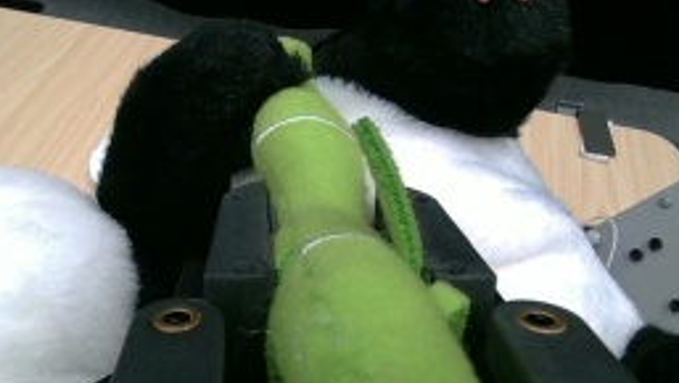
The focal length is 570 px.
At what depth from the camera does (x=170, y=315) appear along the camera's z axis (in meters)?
0.073

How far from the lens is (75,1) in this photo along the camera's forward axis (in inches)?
49.02

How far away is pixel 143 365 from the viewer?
0.062 meters

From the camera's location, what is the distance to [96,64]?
442 millimetres

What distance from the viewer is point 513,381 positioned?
0.067 metres

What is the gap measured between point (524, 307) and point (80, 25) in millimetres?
493

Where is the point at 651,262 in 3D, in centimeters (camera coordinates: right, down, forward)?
(10.8, 2.5, 21.2)

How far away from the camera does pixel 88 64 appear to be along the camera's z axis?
17.36 inches

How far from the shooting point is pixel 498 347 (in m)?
0.072

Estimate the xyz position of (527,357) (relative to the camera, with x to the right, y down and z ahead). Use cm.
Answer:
(2.1, 1.9, 6.8)

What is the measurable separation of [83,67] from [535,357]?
17.69 inches

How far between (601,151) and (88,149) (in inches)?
14.33

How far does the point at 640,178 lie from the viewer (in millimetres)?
421

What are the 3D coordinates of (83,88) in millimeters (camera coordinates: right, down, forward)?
(-197, -80, 422)

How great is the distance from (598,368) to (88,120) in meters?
0.401

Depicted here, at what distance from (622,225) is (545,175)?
0.665 ft

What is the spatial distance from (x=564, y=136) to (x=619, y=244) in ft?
0.793

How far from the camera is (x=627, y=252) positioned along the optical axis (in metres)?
0.218
